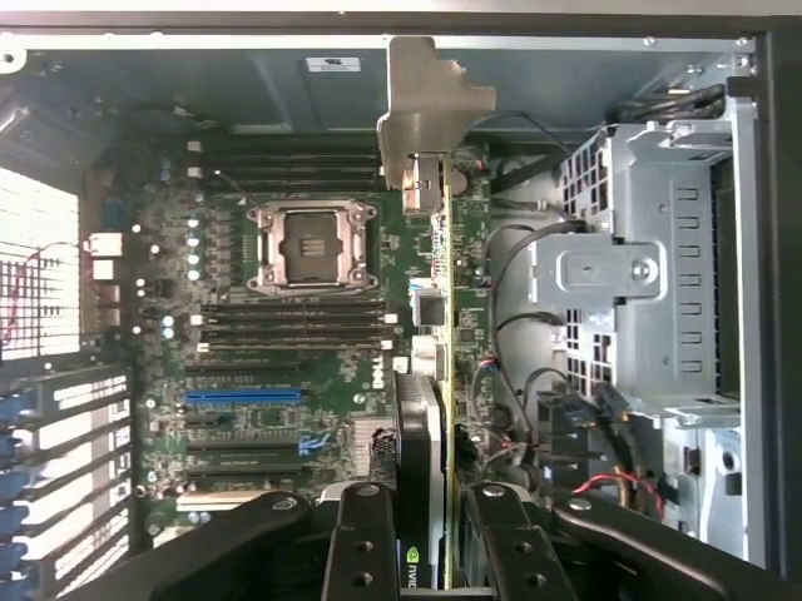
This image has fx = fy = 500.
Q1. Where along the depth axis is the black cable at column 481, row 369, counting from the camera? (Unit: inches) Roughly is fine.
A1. Somewhere near 16in.

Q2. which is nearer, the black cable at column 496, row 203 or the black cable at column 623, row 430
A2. Should be the black cable at column 623, row 430.

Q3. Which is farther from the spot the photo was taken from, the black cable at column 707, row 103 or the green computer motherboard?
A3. The green computer motherboard is the farther one.

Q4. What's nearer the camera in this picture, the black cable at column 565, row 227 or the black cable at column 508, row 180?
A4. The black cable at column 565, row 227 is nearer the lens.

